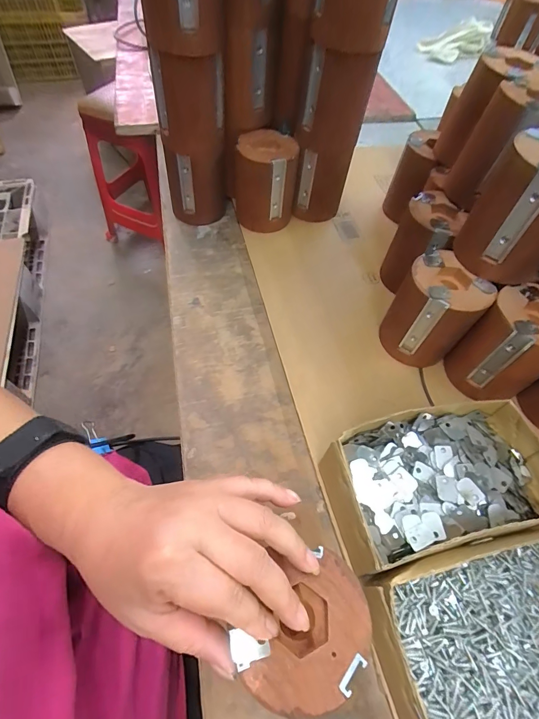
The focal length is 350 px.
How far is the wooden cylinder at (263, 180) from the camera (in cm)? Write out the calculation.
Edges: (267, 128), (265, 233)
True size ≈ 14.3 cm
Size in the image = √((267 − 265)² + (233 − 128)²) = 105 px
Depth = focal length × true size / size in the image = 350 × 14.3 / 105 = 47.7 cm
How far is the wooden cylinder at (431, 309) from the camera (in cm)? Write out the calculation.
Edges: (464, 268), (392, 358)
True size ≈ 12.1 cm
Size in the image = √((464 − 392)² + (358 − 268)²) = 115 px
Depth = focal length × true size / size in the image = 350 × 12.1 / 115 = 36.8 cm
